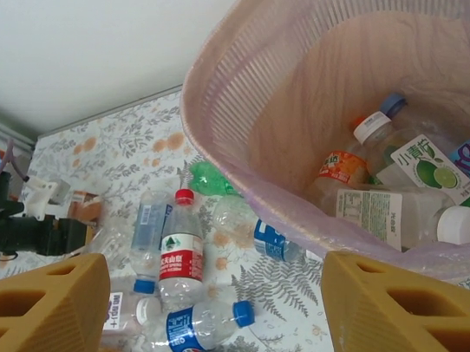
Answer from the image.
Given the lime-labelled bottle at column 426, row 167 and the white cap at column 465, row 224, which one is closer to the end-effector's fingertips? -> The white cap
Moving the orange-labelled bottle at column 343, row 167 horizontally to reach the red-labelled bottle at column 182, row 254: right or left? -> Left
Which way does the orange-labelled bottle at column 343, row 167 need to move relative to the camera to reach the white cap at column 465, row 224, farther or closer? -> Closer
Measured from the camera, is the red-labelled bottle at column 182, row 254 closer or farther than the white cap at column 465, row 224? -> Farther
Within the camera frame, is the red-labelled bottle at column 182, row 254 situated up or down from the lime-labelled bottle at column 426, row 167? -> Down
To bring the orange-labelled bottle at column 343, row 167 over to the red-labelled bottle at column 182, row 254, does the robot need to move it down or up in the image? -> Down
